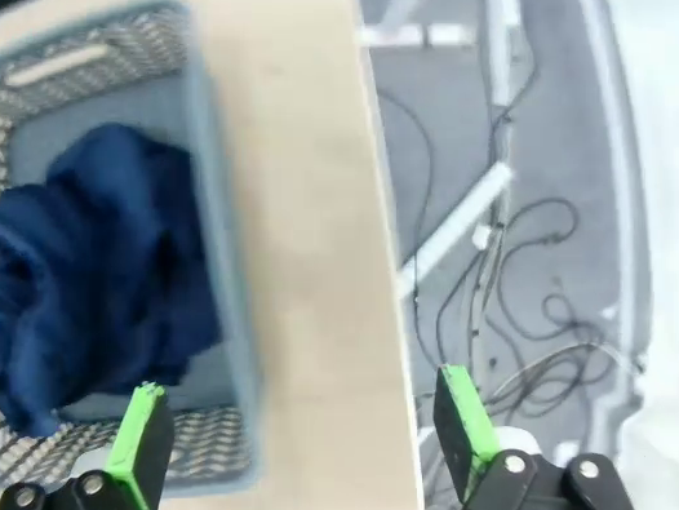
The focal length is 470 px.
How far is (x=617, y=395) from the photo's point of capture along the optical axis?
1373 mm

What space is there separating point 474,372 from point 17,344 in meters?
1.306

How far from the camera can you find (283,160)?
363 mm

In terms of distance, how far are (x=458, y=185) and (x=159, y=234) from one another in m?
1.135

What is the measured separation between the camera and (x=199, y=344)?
29.9 cm

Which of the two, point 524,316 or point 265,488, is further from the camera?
point 524,316

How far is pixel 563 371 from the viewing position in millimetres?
1351

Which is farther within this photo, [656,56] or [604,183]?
[604,183]

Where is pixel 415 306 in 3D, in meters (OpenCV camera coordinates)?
(0.212, 0.143, 1.304)

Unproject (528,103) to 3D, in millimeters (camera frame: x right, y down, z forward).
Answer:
(563, -452, 1280)

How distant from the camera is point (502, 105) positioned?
1276 mm

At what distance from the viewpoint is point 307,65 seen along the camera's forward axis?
0.359 metres

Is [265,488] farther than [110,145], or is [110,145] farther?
[265,488]

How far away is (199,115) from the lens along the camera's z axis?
0.780 ft

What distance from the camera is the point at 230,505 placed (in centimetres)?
38.4

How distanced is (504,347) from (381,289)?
108.7cm

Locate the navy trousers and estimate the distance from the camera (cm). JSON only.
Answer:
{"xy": [96, 273], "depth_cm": 27.5}

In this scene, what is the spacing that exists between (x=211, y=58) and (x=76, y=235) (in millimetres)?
180
